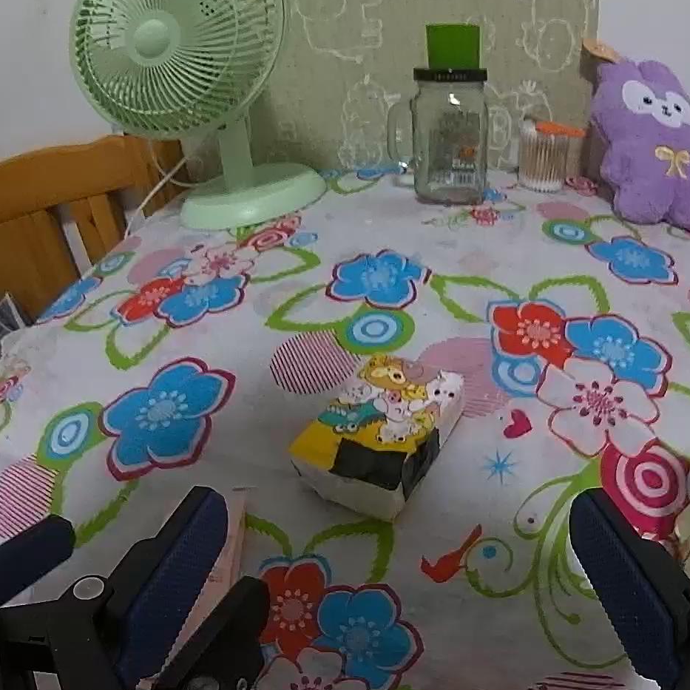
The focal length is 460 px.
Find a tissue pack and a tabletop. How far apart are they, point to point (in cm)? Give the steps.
Tissue pack: pixel (378, 434), depth: about 18.8 cm
Tabletop: pixel (253, 319), depth: about 30.1 cm
Gap across the image: about 10.9 cm
Depth gap = 30.1 - 18.8 = 11.3 cm
Distance = sqrt(gap across the image^2 + depth gap^2) = sqrt(10.9^2 + 11.3^2) = 15.7 cm
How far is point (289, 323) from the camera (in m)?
0.29
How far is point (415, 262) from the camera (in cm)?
34.8
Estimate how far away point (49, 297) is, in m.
0.70
